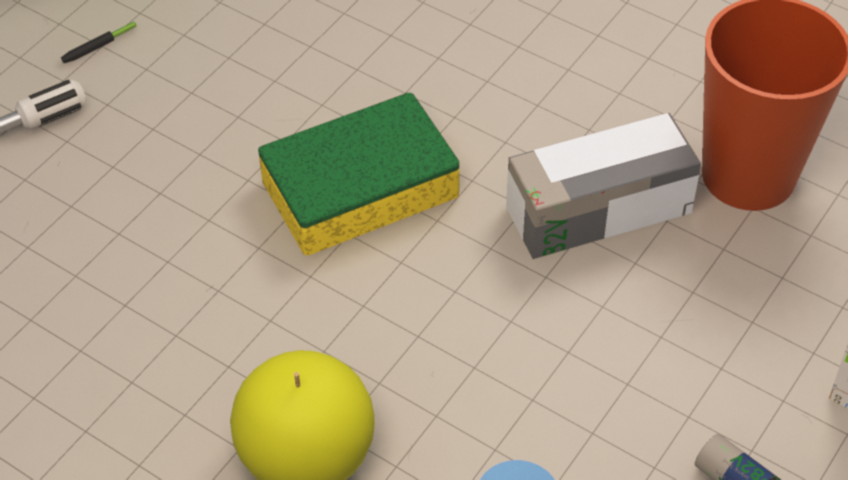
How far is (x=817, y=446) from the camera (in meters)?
0.826

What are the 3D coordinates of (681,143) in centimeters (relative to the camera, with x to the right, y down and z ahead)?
(14.7, -5.5, 89.8)

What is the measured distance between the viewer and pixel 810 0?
1037 millimetres

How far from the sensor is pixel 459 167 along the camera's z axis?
2.994 ft

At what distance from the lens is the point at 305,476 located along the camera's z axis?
77.0 cm

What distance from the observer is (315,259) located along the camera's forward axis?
90.6cm

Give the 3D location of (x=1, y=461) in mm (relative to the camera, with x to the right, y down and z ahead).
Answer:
(-222, 116, 824)

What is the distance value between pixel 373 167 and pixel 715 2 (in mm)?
282

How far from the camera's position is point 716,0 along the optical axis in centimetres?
103.8

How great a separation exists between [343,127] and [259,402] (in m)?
0.216

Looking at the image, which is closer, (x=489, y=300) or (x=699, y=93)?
(x=489, y=300)

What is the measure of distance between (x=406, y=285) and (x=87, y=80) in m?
0.262

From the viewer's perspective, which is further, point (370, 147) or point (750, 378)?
point (370, 147)

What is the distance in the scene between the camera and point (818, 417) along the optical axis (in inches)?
32.94

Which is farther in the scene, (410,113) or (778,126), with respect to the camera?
(410,113)

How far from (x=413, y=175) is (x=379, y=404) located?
140 millimetres

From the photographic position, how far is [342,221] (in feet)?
2.941

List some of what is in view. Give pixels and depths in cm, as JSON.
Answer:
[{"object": "cup", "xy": [760, 125], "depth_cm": 85.7}, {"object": "screwdriver", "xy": [45, 106], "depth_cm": 95.9}]
